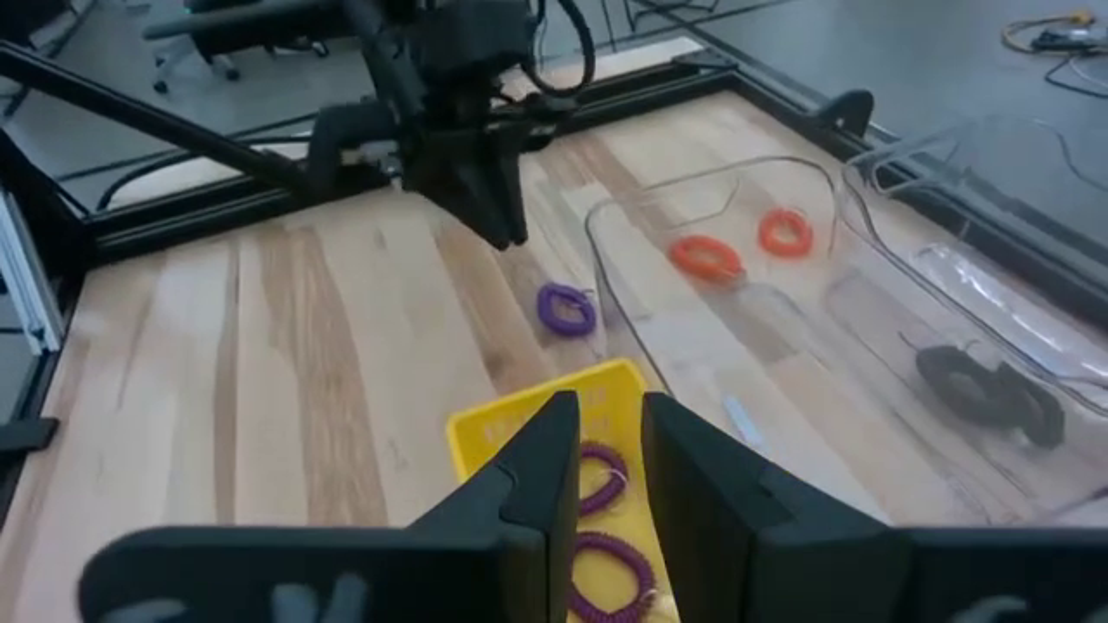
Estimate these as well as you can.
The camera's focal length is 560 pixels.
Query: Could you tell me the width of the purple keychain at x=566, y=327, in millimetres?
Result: Something like 43 mm.
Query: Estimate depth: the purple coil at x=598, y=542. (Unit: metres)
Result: Estimated at 0.305 m.
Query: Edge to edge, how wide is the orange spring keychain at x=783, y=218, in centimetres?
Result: Close to 4.5 cm.
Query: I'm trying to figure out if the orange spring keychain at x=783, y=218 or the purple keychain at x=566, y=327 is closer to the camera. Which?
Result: The purple keychain is in front.
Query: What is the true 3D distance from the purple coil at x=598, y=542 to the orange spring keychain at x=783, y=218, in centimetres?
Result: It's about 33.3 cm.
